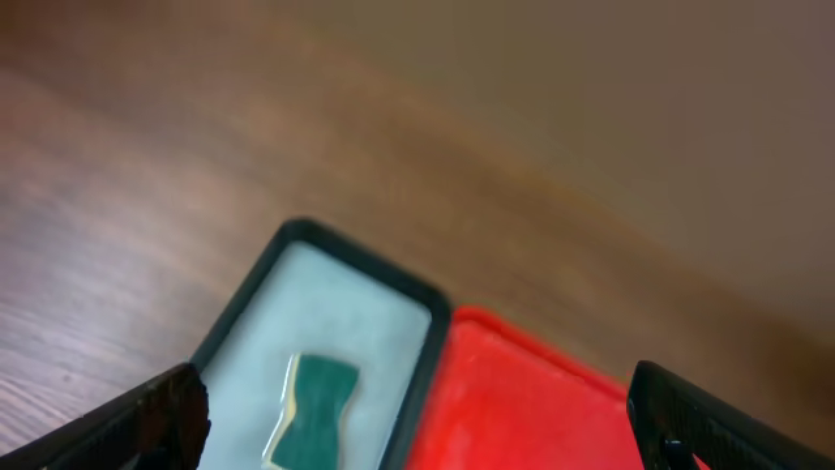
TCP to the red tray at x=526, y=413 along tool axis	24.3 cm.
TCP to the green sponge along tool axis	15.8 cm.
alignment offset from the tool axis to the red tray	Right 11.3 cm, then down 28.6 cm.
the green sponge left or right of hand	Left.
